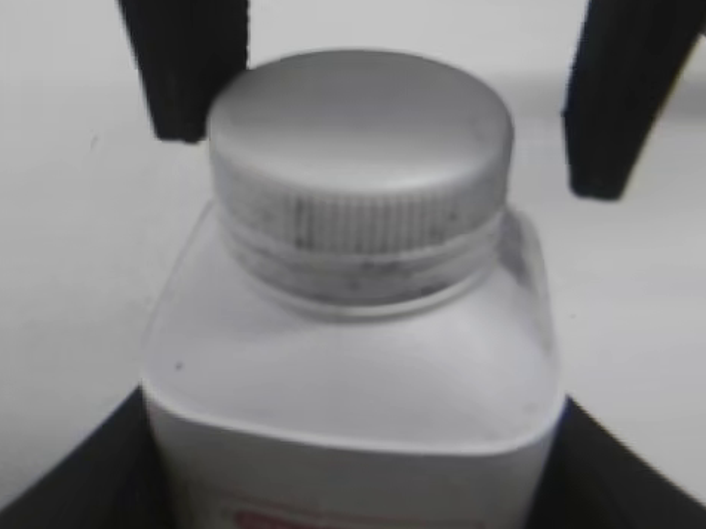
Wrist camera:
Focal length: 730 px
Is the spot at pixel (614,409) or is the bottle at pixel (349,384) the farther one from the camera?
The spot at pixel (614,409).

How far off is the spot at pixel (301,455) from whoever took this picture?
Roughly 8.4 centimeters.

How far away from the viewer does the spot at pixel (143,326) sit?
Roughly 20.7 centimeters.

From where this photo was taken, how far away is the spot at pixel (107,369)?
Roughly 19.4 centimeters.

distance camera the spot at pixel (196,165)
Roughly 27.4 centimeters.

